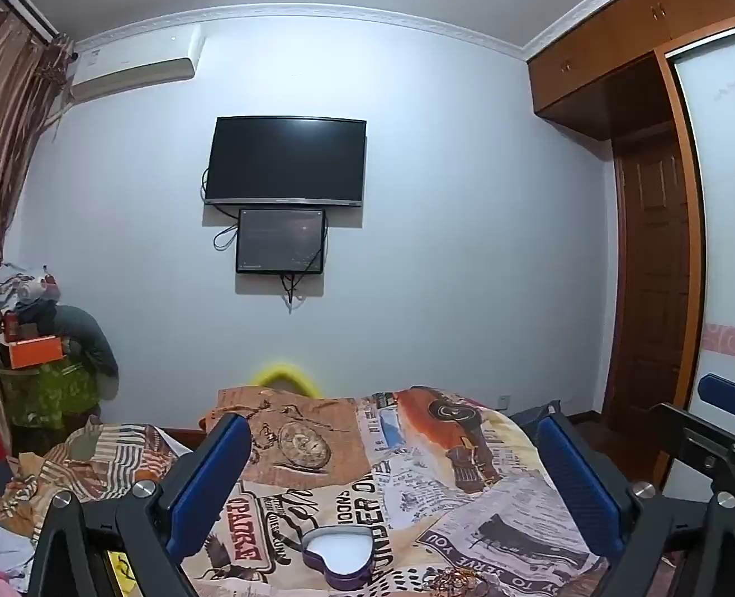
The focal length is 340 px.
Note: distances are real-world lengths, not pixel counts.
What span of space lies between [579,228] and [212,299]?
7.138 ft

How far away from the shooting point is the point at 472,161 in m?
1.721

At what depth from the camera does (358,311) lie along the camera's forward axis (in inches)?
64.94

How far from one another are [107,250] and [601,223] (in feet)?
9.835

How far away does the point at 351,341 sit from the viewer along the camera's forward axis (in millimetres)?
1651

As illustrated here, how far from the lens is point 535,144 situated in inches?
70.72

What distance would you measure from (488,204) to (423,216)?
39.5 centimetres

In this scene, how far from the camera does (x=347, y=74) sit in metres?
1.566

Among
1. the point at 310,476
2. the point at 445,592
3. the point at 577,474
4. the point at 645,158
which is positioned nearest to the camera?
the point at 577,474

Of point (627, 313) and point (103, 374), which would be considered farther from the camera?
point (627, 313)

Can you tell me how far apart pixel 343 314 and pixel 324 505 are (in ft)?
3.908

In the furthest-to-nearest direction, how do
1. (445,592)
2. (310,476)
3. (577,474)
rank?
(310,476), (445,592), (577,474)

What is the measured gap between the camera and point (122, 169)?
137.6 cm

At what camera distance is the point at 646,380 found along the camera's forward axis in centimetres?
153.5

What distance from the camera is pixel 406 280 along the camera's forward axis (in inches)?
66.30

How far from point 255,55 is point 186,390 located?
1.799 m

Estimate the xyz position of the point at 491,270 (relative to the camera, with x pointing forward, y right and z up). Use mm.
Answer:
(1771, 668, 157)

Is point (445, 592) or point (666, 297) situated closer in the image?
point (445, 592)

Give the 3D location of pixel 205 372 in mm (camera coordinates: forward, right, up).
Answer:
(1520, -795, -347)

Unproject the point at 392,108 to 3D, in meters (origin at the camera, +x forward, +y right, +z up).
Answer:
(1.623, 0.112, 1.015)

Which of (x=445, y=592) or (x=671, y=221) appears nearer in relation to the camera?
(x=445, y=592)

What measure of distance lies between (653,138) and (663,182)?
0.321 metres

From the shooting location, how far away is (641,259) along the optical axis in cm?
164.1
